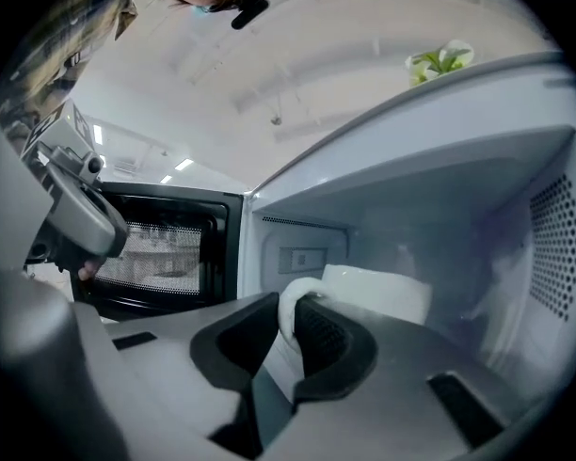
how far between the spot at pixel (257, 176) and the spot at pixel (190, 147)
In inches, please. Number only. 66.0
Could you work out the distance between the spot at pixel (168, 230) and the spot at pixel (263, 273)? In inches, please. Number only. 6.9
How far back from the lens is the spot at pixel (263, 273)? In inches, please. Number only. 9.5
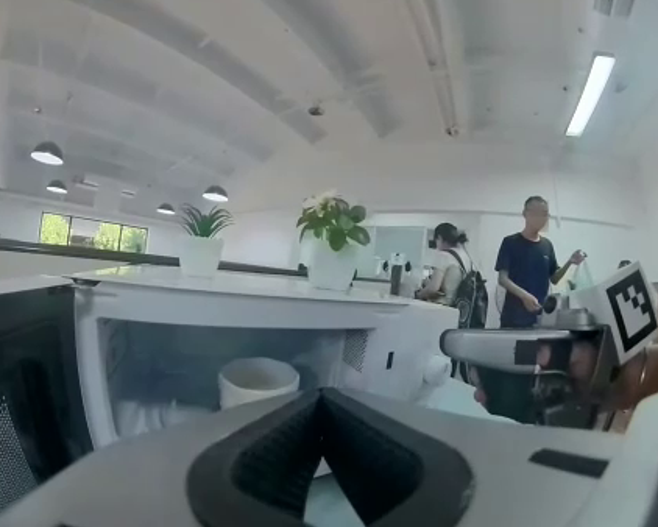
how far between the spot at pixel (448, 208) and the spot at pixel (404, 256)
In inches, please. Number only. 40.7
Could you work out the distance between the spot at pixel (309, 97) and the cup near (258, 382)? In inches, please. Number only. 151.3
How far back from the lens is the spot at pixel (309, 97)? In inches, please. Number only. 121.2
